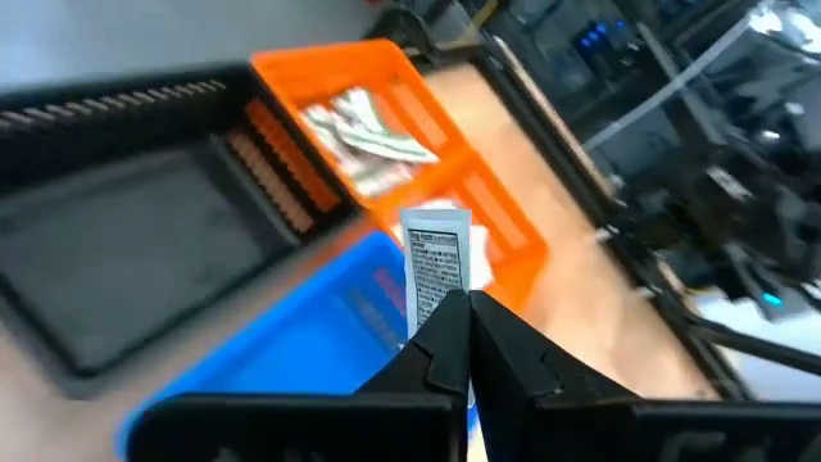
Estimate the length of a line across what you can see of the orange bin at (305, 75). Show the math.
Actual size ≈ 26.1 cm
Edge pixels: (269, 51), (546, 250)
Size in pixels = √((546 − 269)² + (250 − 51)²) = 341 px
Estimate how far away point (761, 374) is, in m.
0.645
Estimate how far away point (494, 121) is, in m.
0.548
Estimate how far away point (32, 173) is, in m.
0.184
